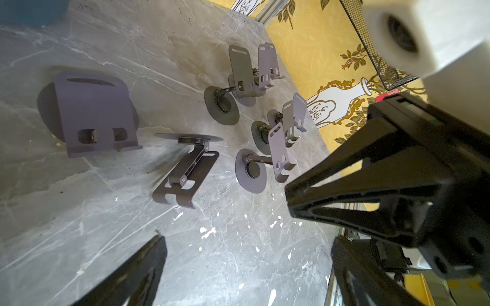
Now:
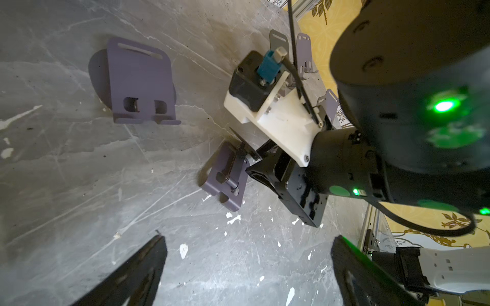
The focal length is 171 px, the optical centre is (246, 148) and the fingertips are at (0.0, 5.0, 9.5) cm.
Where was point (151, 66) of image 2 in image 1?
[106, 95]
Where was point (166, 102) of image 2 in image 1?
[126, 128]
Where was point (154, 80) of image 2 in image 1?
[110, 109]
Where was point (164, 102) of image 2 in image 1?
[124, 128]
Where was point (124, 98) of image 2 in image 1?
[78, 130]
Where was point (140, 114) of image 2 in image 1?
[98, 144]
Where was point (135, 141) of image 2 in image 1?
[95, 171]
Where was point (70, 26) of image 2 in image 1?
[13, 63]
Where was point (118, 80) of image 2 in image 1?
[69, 115]
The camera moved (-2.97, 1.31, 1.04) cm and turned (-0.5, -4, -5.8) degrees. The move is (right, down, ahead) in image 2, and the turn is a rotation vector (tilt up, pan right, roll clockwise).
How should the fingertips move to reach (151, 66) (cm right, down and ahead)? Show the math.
Match in image 1: (106, 95)
Lens distortion: small
Without the rotation = (106, 95) rotated by (0.5, 4, 5.8) degrees = (130, 83)
Parallax in x = 130 - 151 = -21 px
Pixels from centre = 130 - 246 = -116 px
Depth = (focal length * move right - pixels from centre * move ahead) / parallax = (171 * (-2.97) - (-116) * 1.04) / (-21) = (-507.87 - (-120.64)) / (-21) = -387.23 / (-21) = 18.4 cm
Right of the camera ~ -10.2 cm
Down from the camera ~ -8.2 cm
Offset = (right, down, depth) - fingertips = (-10.2, -8.2, 18.4) - (0.0, 5.0, 9.5) = (-10.2, -13.2, 8.9) cm
Between the fingers? no
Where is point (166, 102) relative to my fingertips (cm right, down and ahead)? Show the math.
Match in image 1: (126, 128)
Lens distortion: small
Without the rotation = (126, 128) rotated by (0.5, 4, 5.8) degrees = (145, 116)
Parallax in x = 145 - 166 = -21 px
Pixels from centre = 145 - 246 = -101 px
Depth = (focal length * move right - pixels from centre * move ahead) / parallax = (171 * (-2.97) - (-101) * 1.04) / (-21) = (-507.87 - (-105.04)) / (-21) = -402.83 / (-21) = 19.2 cm
Right of the camera ~ -8.9 cm
Down from the camera ~ -4.9 cm
Offset = (right, down, depth) - fingertips = (-8.9, -4.9, 19.2) - (0.0, 5.0, 9.5) = (-8.9, -9.9, 9.7) cm
Between the fingers? no
